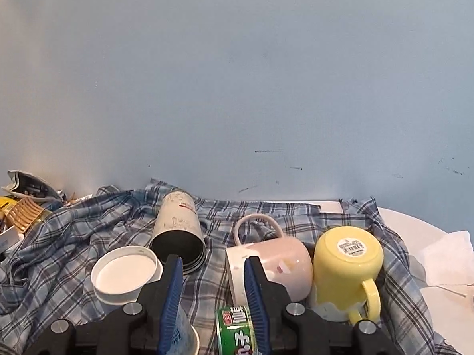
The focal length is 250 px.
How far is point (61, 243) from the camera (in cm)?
41.7
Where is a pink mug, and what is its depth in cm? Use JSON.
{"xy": [285, 259], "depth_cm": 25.5}
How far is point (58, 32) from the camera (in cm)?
42.3
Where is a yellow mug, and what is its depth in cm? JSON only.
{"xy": [347, 257], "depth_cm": 22.1}
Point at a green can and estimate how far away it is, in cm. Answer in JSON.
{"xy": [234, 326], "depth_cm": 20.2}
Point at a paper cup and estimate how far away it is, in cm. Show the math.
Pixel: (176, 234)
Edges: (150, 240), (200, 227)
Span in the image = √((200 − 150)² + (240 − 227)²) = 52 px
Physical span ≈ 7.4 cm
Distance = focal length × physical span / span in the image = 250 × 7.4 / 52 = 35.6 cm
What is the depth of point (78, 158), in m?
0.595
